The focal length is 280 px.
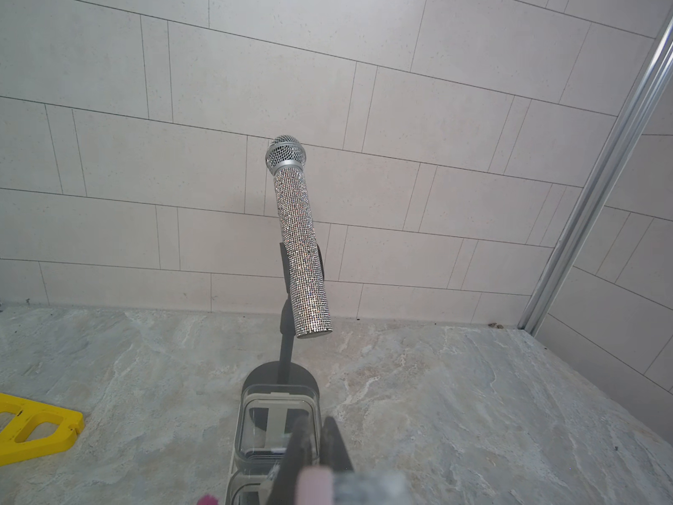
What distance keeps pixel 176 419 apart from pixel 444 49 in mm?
658

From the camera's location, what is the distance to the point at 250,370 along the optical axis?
428 mm

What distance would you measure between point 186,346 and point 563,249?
80.7cm

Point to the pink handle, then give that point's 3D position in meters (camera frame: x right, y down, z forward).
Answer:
(316, 482), at (-0.005, 0.049, 0.062)

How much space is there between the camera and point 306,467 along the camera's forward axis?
0.068 meters

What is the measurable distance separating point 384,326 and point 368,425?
242 mm

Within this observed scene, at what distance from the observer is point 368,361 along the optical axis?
19.68 inches

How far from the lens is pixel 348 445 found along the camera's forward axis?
35.0cm

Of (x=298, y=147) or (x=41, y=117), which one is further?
(x=41, y=117)

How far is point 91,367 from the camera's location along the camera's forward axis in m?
0.377

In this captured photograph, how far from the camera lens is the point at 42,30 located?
376 millimetres

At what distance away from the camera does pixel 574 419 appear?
47.2 centimetres

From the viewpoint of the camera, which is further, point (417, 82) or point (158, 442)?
point (417, 82)

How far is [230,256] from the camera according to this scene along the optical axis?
540mm

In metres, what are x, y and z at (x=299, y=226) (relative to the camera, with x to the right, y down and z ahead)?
(-0.042, -0.026, 0.304)

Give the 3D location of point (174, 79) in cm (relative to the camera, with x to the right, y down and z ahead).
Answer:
(-25.2, -25.0, 42.9)

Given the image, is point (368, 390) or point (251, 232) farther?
point (251, 232)

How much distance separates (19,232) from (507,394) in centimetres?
87.9
